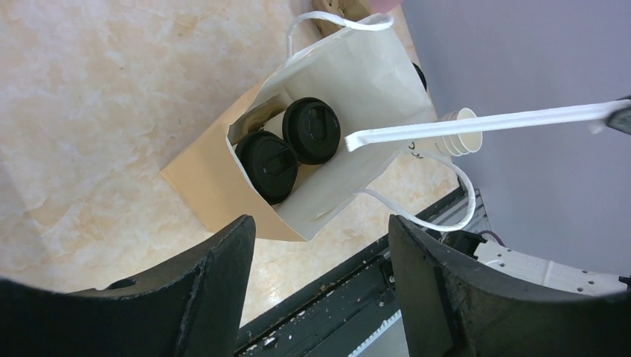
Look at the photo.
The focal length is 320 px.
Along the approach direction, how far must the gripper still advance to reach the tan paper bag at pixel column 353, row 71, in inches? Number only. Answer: 10.4
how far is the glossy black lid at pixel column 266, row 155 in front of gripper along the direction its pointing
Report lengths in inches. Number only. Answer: 6.8
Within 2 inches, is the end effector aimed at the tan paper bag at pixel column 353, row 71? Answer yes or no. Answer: No
